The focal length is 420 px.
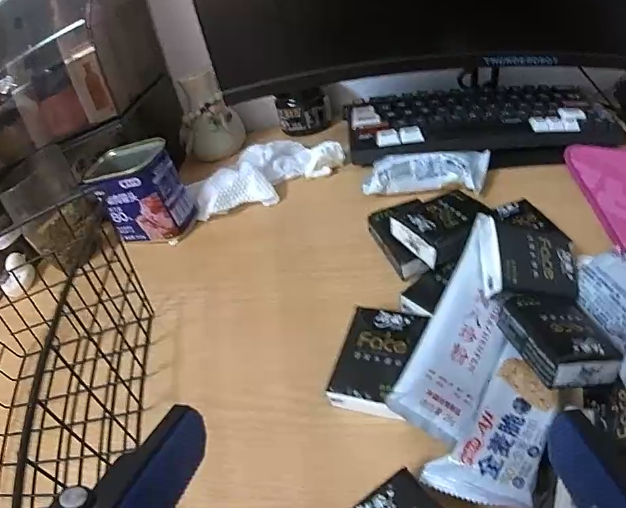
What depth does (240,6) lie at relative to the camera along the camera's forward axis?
299mm

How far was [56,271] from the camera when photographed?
1.364ft

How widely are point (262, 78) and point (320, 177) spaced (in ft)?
0.388

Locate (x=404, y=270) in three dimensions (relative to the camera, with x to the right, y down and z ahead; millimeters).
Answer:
(62, 11, 280)

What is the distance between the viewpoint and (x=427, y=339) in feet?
0.700

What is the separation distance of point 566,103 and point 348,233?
30.0cm

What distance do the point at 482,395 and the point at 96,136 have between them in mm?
425

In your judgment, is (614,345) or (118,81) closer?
(614,345)

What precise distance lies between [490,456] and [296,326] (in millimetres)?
157

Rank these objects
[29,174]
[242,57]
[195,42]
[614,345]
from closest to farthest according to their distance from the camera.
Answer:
[614,345] → [242,57] → [29,174] → [195,42]

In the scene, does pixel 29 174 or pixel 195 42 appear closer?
pixel 29 174

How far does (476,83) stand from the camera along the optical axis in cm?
44.3

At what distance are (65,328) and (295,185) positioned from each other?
0.268m

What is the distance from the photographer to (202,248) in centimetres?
37.3

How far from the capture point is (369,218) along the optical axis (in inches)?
12.60

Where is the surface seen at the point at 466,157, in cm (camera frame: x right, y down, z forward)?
(13.0, -8.6, 33.6)

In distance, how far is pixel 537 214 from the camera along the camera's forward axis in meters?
0.279

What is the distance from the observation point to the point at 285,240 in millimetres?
352

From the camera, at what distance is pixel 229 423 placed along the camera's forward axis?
0.238m

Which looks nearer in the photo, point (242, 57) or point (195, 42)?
point (242, 57)

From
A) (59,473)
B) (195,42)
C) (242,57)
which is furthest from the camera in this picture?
(195,42)

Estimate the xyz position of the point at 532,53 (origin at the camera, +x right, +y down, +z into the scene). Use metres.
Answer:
(0.188, -0.186, 0.305)

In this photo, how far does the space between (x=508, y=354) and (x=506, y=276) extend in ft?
0.145
